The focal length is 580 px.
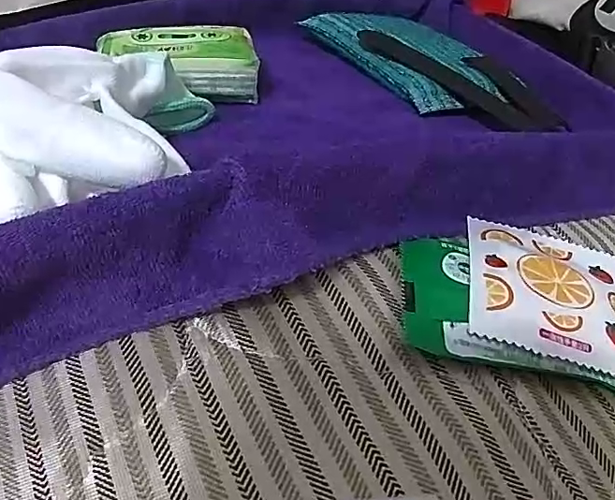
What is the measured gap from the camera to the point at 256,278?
0.153 m

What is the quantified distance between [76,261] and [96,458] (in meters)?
0.050

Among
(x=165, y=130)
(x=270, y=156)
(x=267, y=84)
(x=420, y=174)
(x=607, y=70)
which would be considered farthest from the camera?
(x=607, y=70)

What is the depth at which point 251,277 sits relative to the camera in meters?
0.153

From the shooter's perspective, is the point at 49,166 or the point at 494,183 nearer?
the point at 49,166

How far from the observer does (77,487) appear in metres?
0.117

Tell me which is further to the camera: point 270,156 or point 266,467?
point 270,156

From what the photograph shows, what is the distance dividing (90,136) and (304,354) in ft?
0.279

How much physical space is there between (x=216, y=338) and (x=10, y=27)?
0.237 metres

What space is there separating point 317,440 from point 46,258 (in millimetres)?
82

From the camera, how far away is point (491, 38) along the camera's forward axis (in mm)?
343

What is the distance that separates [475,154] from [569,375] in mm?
77

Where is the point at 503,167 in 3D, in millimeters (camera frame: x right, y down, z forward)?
(69, -32, 195)

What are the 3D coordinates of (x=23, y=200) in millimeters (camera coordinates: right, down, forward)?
(-73, -16, 139)

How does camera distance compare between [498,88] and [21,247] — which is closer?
[21,247]

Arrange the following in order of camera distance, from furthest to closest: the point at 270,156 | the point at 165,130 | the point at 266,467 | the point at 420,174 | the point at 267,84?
the point at 267,84 > the point at 165,130 > the point at 420,174 > the point at 270,156 > the point at 266,467

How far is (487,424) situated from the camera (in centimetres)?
14.3

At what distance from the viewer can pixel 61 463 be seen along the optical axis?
0.121 m

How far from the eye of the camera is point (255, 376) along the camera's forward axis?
148 mm

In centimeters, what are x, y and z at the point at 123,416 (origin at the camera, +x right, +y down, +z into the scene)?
(-4.6, 4.1, 13.3)

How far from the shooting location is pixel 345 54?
314mm

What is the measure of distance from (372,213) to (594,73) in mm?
328

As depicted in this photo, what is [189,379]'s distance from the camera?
14.4 cm
